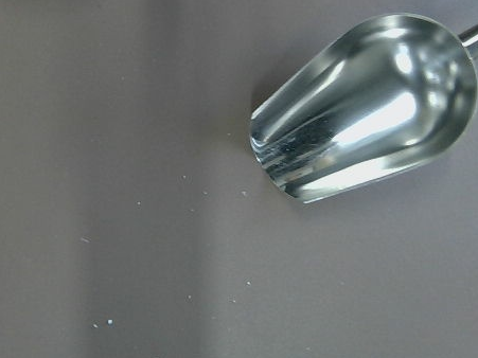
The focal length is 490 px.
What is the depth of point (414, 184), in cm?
33.8
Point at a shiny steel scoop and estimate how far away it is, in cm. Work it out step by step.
Location: (387, 96)
Edges: (397, 14), (444, 149)
Span in the image = √((444 - 397)² + (149 - 14)²) = 143 px
Actual span ≈ 8.8 cm
Distance from the camera = focal length × actual span / span in the image = 490 × 8.8 / 143 = 30.2 cm
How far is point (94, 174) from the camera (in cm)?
34.9
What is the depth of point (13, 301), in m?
0.350
